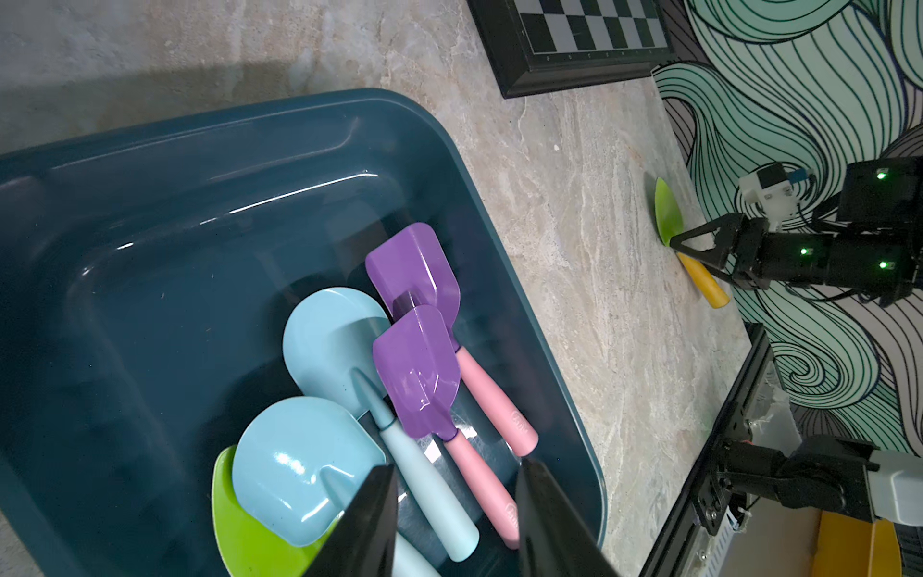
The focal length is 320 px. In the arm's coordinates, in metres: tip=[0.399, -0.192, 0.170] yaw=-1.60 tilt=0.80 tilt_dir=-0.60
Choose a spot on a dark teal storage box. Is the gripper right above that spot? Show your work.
Dark teal storage box: at (200, 200)
Where the gripper would land: (353, 406)
Error right in the image ≈ -0.098 m
Error up in the image ≈ 0.119 m
Image right, in the arm's axes = (cos(yaw), sin(yaw)) = (cos(-1.60), sin(-1.60)) = (-0.029, -1.000)
Image up, in the arm's axes = (-sin(yaw), cos(yaw)) = (1.000, -0.029)
Move = error right * image right + error up * image up = -0.098 * (-0.029, -1.000) + 0.119 * (1.000, -0.029) = (0.122, 0.095) m
Goal = tip + move = (0.399, -0.192) + (0.122, 0.095) = (0.521, -0.097) m
Length of the move = sqrt(0.122^2 + 0.095^2) = 0.155 m
Lined up (within 0.02 m)? 0.155 >= 0.02, so no
